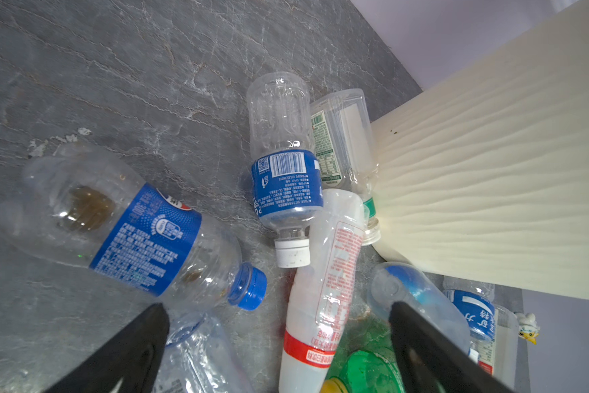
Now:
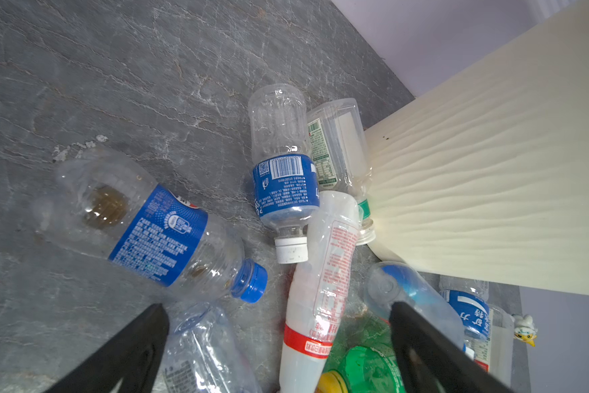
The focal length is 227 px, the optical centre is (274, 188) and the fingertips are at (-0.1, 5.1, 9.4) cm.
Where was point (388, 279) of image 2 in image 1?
[393, 281]
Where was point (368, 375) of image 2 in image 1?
[372, 384]
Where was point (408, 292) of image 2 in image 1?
[413, 293]
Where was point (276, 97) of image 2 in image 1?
[277, 86]
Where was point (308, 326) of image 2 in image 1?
[310, 334]
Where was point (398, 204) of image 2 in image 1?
[406, 203]
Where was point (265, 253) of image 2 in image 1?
[265, 254]
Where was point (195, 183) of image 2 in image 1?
[189, 181]
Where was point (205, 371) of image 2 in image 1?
[198, 388]
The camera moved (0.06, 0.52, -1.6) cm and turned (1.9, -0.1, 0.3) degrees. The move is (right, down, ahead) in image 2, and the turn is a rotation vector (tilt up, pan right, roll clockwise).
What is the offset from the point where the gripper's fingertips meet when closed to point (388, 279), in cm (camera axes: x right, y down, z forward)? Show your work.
In image 1: (393, 281)
Lens distortion: small
Without the rotation = (393, 281) rotated by (-1.9, 0.1, -0.3) degrees = (396, 289)
Disparity in y = 289 - 279 = 10 px
Pixels from centre = 289 - 188 = 101 px
Depth = (focal length * move down - pixels from centre * move ahead) / disparity = (227 * 0.52 - 101 * (-1.6)) / 10 = (118.04 - (-161.6)) / 10 = 279.64 / 10 = 28.0 cm
Right of the camera ≈ 14.2 cm
Down from the camera ≈ 10.5 cm
Offset = (right, down, depth) - fingertips = (14.2, 10.5, 28.0) - (-0.1, 5.1, 9.4) = (14.3, 5.4, 18.6) cm
Between the fingers? no
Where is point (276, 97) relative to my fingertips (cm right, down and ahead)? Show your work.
In image 1: (277, 86)
Lens distortion: small
Without the rotation = (277, 86) rotated by (-1.9, 0.1, -0.3) degrees = (277, 95)
Disparity in y = 95 - 97 = -2 px, too small to triangulate
Estimated depth ≈ 21.8 cm
Right of the camera ≈ 0.2 cm
Down from the camera ≈ -8.2 cm
Offset = (right, down, depth) - fingertips = (0.2, -8.2, 21.8) - (-0.1, 5.1, 9.4) = (0.3, -13.3, 12.4) cm
Between the fingers? no
